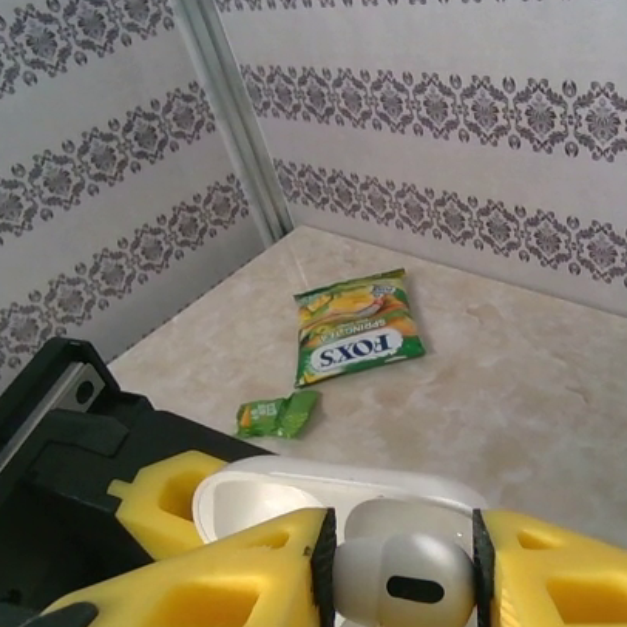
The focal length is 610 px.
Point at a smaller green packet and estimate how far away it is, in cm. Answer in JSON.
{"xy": [281, 419], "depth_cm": 58.2}
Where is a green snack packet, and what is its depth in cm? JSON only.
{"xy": [357, 323], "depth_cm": 65.8}
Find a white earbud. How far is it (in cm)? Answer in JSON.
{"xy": [405, 586], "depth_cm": 8.6}
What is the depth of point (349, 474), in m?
0.111
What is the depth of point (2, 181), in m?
0.650
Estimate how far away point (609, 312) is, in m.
0.630
